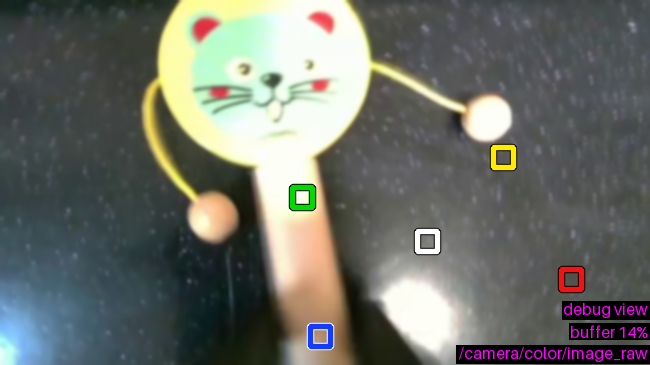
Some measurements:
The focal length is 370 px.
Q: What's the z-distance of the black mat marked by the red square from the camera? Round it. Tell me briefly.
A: About 0.11 metres from the camera.
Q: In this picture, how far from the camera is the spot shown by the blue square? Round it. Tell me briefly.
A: 0.08 metres or so.
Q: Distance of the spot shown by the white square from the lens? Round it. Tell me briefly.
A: Roughly 0.10 metres.
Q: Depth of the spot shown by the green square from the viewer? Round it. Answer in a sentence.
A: The spot shown by the green square sits about 0.09 metres away.
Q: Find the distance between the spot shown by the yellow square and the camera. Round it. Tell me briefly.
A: 0.11 metres, roughly.
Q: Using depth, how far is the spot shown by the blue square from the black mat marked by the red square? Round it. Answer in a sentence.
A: It comes to 0.08 metres.
